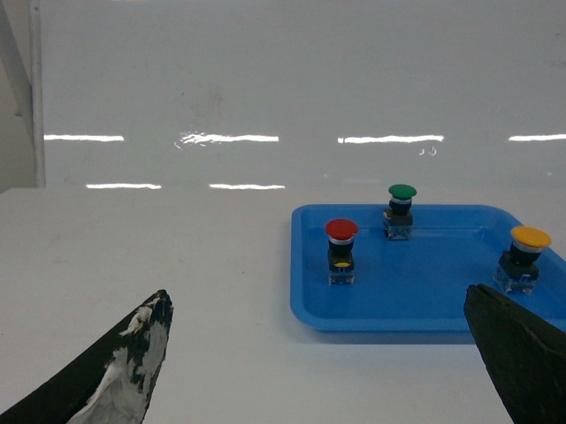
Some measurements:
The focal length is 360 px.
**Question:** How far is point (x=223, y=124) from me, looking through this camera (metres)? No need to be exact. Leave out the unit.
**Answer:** 0.71

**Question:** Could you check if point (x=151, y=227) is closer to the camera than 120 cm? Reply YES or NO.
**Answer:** YES

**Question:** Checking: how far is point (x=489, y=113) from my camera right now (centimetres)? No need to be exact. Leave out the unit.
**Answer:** 70

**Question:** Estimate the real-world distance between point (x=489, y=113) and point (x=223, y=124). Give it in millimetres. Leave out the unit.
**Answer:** 528

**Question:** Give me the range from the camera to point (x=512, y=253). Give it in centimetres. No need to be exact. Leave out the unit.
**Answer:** 40

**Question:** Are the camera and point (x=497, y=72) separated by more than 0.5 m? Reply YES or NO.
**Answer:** YES

